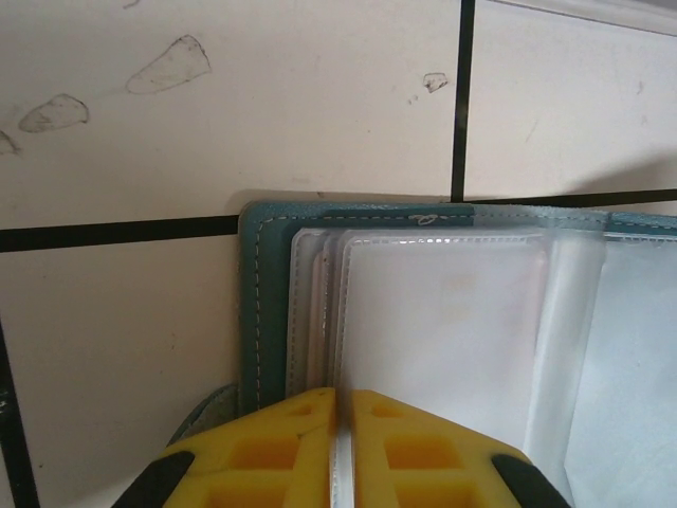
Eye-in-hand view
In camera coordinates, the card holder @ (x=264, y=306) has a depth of 89 mm.
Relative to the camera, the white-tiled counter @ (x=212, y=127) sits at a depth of 80 mm.
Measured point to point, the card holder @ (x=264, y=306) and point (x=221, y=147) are 33 mm apart.
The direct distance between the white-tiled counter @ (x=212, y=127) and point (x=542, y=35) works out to 85 mm.
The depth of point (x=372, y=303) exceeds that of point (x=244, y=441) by 22 mm.
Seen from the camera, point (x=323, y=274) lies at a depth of 88 mm.
